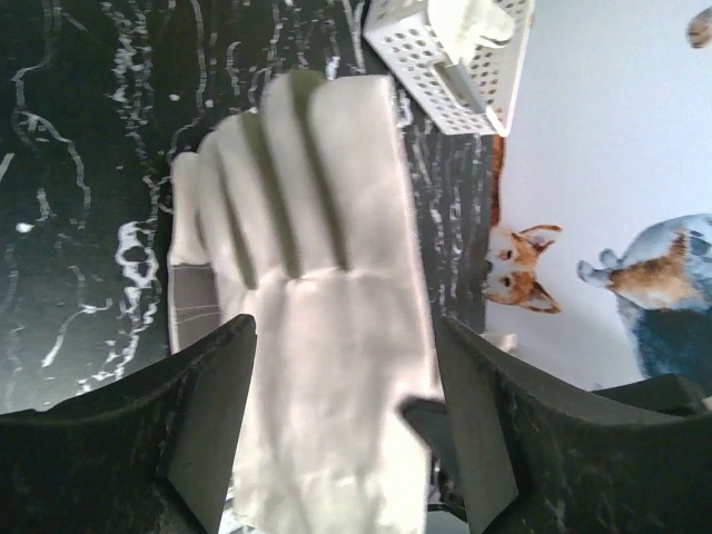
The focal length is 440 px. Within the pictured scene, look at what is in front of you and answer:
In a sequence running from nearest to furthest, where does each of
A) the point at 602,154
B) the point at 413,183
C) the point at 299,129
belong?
the point at 299,129, the point at 413,183, the point at 602,154

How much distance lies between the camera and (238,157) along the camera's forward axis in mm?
214

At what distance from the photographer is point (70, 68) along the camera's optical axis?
24.7cm

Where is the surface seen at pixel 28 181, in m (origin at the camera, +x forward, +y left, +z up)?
(0.236, 0.174, 0.049)

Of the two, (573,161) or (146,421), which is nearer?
(146,421)

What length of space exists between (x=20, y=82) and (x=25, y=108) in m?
0.013

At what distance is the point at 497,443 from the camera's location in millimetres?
88

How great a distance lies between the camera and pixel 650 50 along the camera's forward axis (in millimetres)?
618

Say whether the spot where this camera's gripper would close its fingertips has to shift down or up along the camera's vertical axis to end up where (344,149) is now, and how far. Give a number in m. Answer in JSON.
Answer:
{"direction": "up", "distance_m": 0.067}

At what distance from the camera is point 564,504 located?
64 mm

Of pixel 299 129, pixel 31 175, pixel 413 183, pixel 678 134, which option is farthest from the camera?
pixel 678 134

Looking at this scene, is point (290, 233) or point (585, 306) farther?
point (585, 306)

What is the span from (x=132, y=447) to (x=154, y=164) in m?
0.260

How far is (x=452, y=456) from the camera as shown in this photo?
0.663 feet

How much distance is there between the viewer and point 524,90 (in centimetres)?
73.4

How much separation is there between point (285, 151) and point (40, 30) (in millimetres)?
167

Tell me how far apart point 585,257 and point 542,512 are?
0.698m

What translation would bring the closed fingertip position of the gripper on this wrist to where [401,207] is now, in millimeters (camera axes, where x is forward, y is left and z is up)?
(31, -23, 45)

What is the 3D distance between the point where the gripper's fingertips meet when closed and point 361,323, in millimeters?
55

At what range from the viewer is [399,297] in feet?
0.632

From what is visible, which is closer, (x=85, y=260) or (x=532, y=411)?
(x=532, y=411)

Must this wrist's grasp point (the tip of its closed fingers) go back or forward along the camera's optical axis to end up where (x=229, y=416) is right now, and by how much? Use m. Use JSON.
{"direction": "back", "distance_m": 0.031}

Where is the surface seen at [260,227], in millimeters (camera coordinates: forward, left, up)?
(220, 44, 22)

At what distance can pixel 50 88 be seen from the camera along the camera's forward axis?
0.241 meters

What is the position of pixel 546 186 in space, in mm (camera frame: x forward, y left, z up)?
(714, -328, 139)

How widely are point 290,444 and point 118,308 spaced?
139mm

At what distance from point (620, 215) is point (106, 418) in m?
0.740
